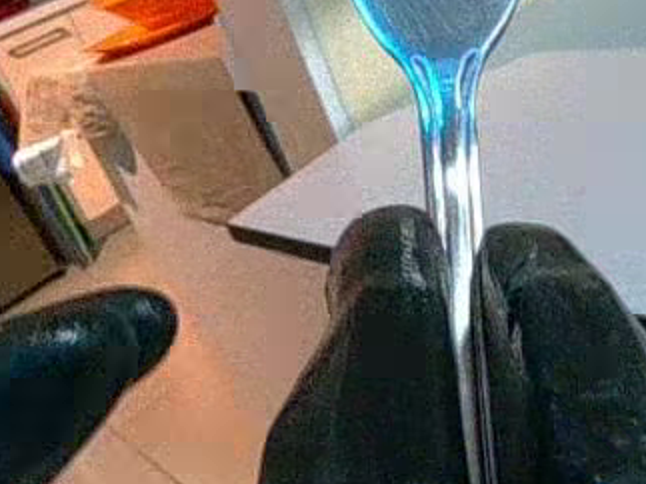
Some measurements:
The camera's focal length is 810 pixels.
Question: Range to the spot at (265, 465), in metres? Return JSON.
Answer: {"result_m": 0.065}

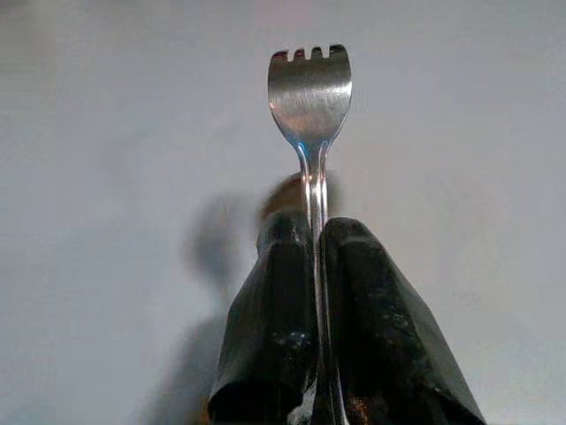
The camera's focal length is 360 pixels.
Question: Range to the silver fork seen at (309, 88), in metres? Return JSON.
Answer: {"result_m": 0.115}

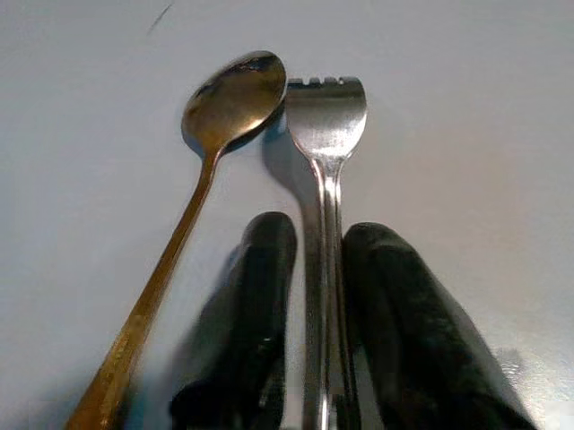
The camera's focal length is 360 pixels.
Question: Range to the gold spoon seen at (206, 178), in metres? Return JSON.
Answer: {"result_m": 0.123}

